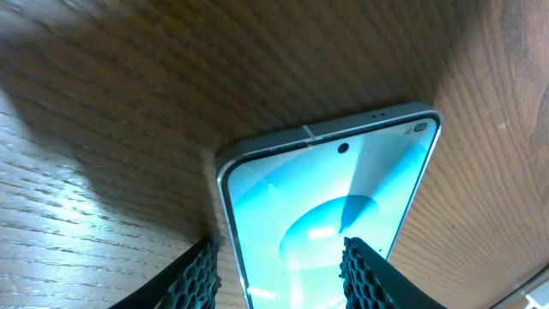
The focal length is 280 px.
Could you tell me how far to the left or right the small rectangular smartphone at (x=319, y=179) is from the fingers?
right 14mm
